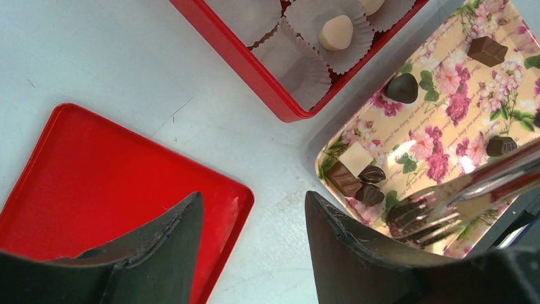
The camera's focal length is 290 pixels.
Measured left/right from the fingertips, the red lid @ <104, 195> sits 6 inches left.
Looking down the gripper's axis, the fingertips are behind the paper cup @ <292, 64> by 7 inches.
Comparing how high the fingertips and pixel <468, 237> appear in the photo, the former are higher.
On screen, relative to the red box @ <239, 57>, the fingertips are lower.
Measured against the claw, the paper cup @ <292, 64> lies right.
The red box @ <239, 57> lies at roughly 10 inches from the camera.
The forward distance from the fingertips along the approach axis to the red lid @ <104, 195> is 3 inches.
